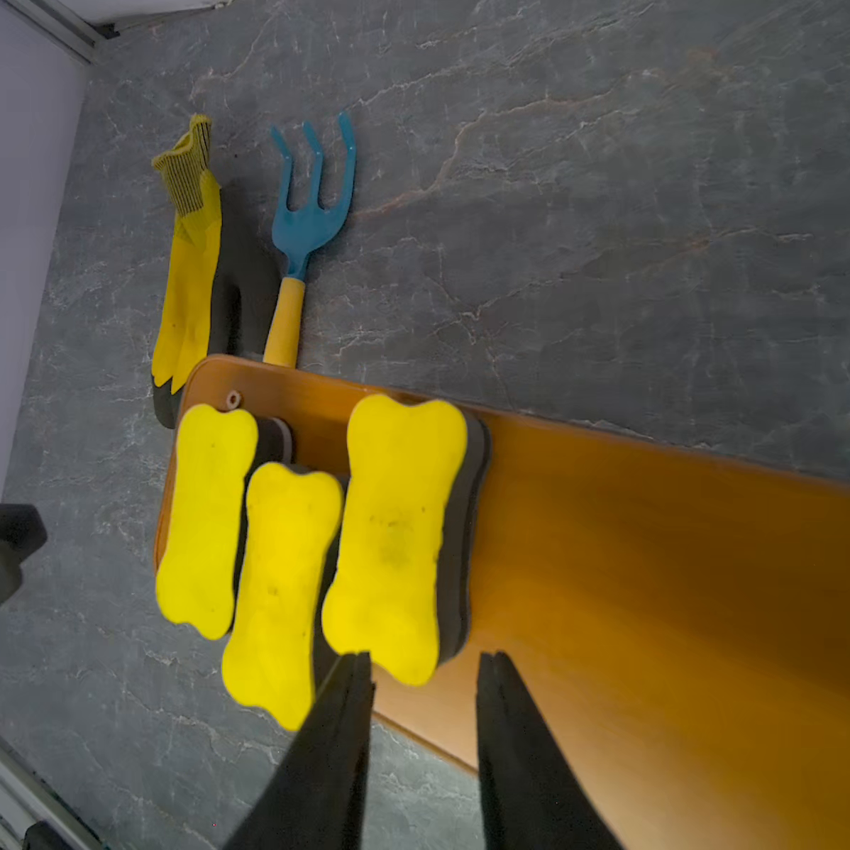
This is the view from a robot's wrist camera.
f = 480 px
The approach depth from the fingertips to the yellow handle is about 0.28 m.
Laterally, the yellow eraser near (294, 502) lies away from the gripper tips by 0.04 m left.
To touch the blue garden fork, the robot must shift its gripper 0.09 m left, 0.04 m up and 0.32 m forward.
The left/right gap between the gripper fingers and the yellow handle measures 0.10 m left.
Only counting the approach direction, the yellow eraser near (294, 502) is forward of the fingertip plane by 0.06 m.
